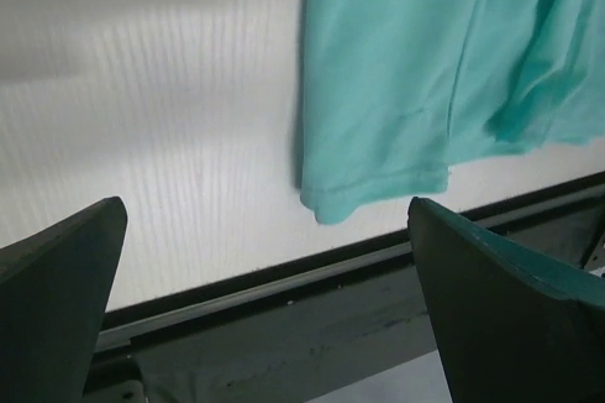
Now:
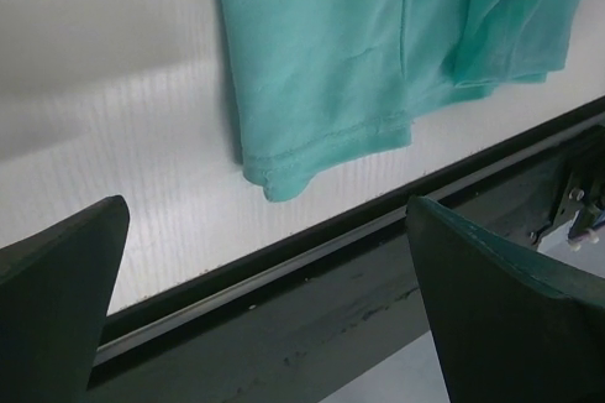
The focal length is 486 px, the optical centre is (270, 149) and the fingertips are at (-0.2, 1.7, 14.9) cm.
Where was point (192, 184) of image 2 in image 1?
[257, 202]
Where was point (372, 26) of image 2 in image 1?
[426, 91]
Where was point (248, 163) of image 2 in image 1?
[305, 193]
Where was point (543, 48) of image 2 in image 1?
[588, 117]
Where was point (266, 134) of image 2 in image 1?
[323, 171]
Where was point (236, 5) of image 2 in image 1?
[314, 72]
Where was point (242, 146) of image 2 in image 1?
[302, 179]
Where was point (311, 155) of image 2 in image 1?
[358, 191]
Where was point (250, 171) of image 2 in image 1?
[306, 198]
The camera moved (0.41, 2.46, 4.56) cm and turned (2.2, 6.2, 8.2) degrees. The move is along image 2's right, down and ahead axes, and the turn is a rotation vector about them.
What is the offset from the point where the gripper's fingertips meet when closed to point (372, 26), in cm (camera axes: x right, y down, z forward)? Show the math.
Same point in image 1: (426, 91)
Lens distortion: small
Without the rotation = (426, 91) rotated by (-2.2, -6.2, -8.2) degrees = (361, 94)
Disparity in y = 94 − 26 = 68 px
Pixels from centre = 94 − 149 = -55 px
Depth = (focal length × move down − pixels from centre × move ahead) ÷ disparity = (486 × 2.46 − (-55) × 4.56) ÷ 68 = (1195.56 − (-250.8)) ÷ 68 = 1446.36 ÷ 68 = 21.3 cm
Right of the camera = (x − centre x) × depth ÷ focal length = (372 − 270) × 21.3 ÷ 486 = 4.5 cm
Down from the camera = (y − centre y) × depth ÷ focal length = (26 − 149) × 21.3 ÷ 486 = -5.4 cm
From the fingertips = (right, down, depth) − fingertips = (4.5, -5.4, 21.3) − (-0.2, 1.7, 14.9) = (4.7, -7.1, 6.4) cm
Is that point where the fingertips would close? no
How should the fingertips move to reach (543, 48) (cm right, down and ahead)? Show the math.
Same point in image 1: (588, 117)
Lens distortion: small
Without the rotation = (588, 117) rotated by (-2.2, -6.2, -8.2) degrees = (511, 98)
Disparity in y = 98 − 48 = 50 px
Pixels from centre = 98 − 149 = -51 px
Depth = (focal length × move down − pixels from centre × move ahead) ÷ disparity = (486 × 2.46 − (-51) × 4.56) ÷ 50 = (1195.56 − (-232.56)) ÷ 50 = 1428.12 ÷ 50 = 28.6 cm
Right of the camera ≈ 16.3 cm
Down from the camera ≈ -6.0 cm
From the fingertips = (right, down, depth) − fingertips = (16.3, -6.0, 28.6) − (-0.2, 1.7, 14.9) = (16.5, -7.7, 13.7) cm
Is that point where the fingertips would close? no
